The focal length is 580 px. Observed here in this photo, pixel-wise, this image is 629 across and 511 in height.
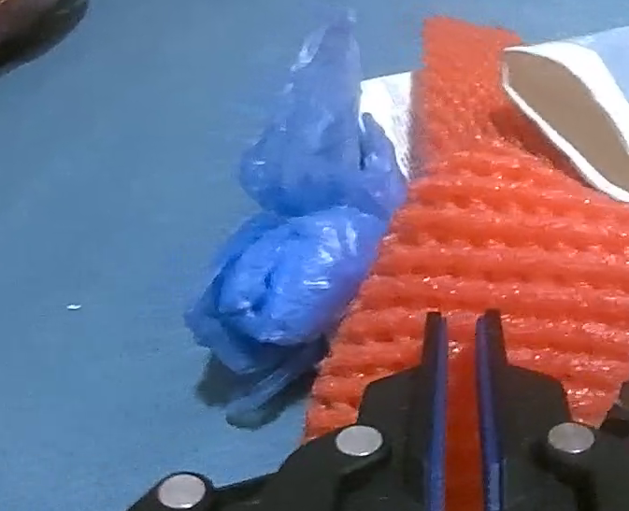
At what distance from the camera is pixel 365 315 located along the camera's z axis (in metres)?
0.14

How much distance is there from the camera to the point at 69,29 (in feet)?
1.74

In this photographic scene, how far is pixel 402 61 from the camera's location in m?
0.36

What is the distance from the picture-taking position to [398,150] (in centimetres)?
23.8

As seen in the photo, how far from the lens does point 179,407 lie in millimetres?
205

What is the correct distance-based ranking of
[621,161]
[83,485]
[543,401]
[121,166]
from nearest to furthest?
[543,401]
[621,161]
[83,485]
[121,166]

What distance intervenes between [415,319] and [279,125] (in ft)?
0.27

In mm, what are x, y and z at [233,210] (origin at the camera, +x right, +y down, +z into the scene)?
(-40, -21, 280)

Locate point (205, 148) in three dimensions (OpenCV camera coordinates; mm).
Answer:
(-65, -60, 324)

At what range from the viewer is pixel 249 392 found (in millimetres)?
200

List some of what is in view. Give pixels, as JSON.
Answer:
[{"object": "orange foam net", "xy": [508, 262]}]

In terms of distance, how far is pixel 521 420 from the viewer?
0.273 ft

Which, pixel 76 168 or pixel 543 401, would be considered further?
pixel 76 168

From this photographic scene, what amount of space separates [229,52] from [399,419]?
37.8 centimetres

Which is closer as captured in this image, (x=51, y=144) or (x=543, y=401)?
(x=543, y=401)

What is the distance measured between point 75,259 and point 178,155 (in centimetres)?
8.9

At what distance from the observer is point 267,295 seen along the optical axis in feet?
0.54

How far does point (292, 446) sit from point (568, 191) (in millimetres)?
121
